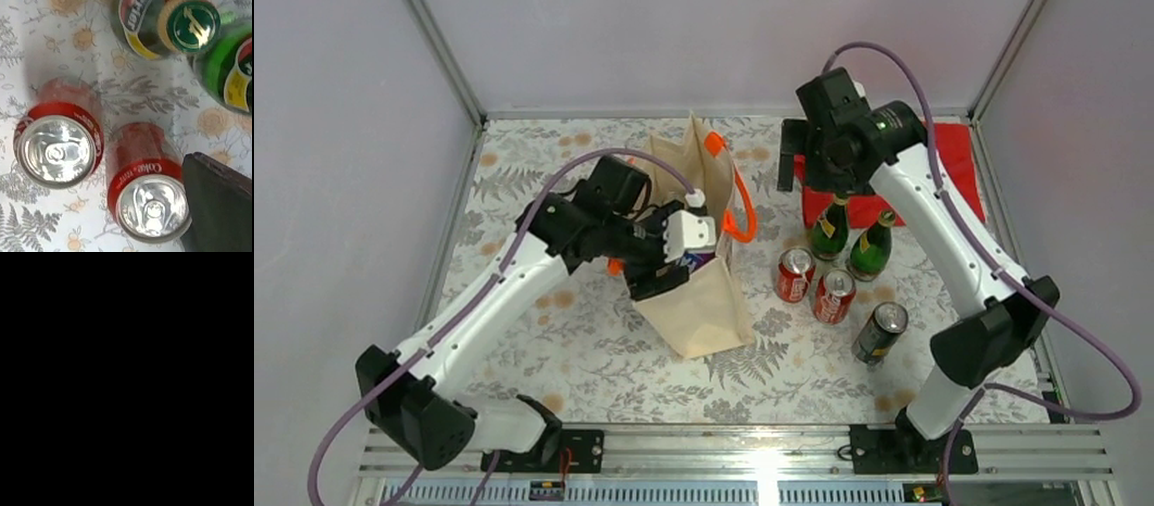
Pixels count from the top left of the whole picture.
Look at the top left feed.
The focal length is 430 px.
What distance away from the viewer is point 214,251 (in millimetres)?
124

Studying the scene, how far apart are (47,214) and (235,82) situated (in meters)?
0.238

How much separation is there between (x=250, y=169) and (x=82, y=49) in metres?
0.199

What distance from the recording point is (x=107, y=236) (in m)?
0.442

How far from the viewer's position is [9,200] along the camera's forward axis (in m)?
0.422

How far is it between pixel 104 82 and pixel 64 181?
0.417 feet

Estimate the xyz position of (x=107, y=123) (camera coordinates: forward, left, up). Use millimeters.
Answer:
(407, 18, 3)

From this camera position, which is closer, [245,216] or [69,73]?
[245,216]

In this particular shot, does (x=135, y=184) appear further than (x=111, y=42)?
No

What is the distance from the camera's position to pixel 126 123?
40.8 cm

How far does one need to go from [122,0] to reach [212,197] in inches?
7.27

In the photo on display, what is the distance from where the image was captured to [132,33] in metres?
0.266

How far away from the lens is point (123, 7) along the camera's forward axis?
27.2cm

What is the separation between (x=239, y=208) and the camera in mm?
106

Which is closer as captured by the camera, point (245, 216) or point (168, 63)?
point (245, 216)

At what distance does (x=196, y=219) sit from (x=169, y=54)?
5.78 inches

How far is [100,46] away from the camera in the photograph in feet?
1.262

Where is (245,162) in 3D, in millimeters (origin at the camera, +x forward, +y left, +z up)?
(429, -113, -34)

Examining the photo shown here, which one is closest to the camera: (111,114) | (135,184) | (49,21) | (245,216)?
(245,216)

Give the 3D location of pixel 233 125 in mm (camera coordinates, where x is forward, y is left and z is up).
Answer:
(417, -100, 1)

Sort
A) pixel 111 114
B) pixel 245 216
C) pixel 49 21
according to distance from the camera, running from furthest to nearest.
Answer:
pixel 111 114
pixel 49 21
pixel 245 216

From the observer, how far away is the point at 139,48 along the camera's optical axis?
0.273 m

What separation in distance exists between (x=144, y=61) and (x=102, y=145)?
0.117 m
